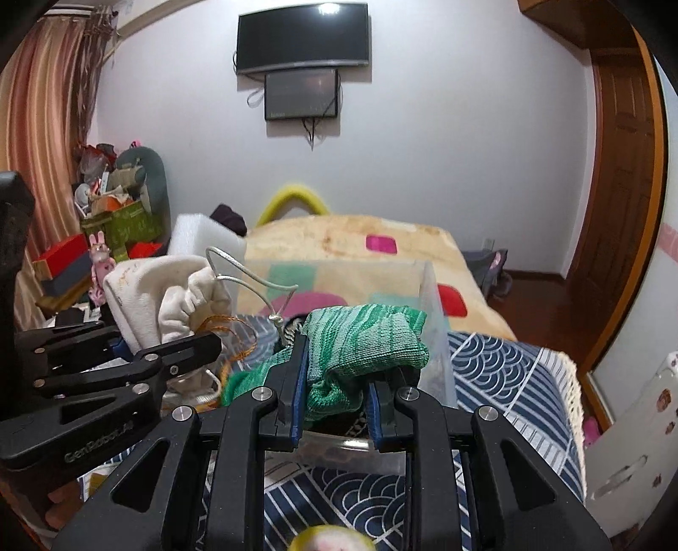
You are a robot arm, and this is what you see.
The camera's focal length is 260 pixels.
Compare the spot at x=550, y=249 with the spot at x=522, y=384: which one is closer to the camera?

spot at x=522, y=384

Quick one: the spot at x=504, y=251 or the spot at x=164, y=311, which is farther out from the camera?

spot at x=504, y=251

Guess how far the spot at x=407, y=103 is from the lens. Answer in m. Leave out the unit.

1.15

